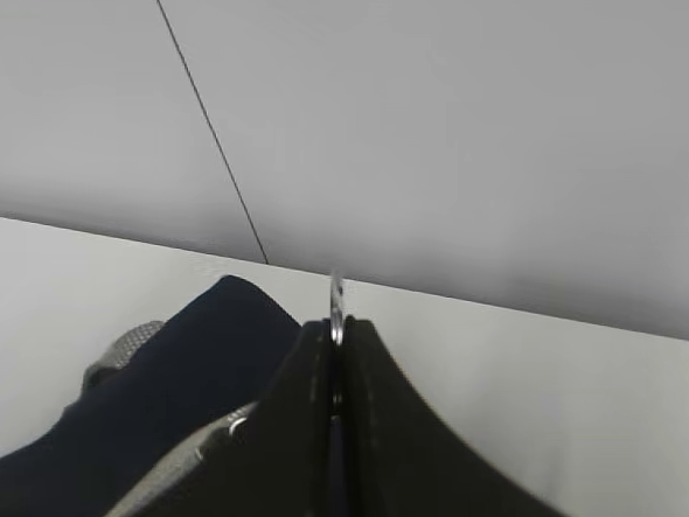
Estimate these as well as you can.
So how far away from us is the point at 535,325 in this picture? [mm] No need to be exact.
407 mm
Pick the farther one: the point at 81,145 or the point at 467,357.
the point at 81,145
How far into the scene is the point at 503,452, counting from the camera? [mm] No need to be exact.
354 mm
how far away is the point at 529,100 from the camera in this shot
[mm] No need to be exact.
332 mm
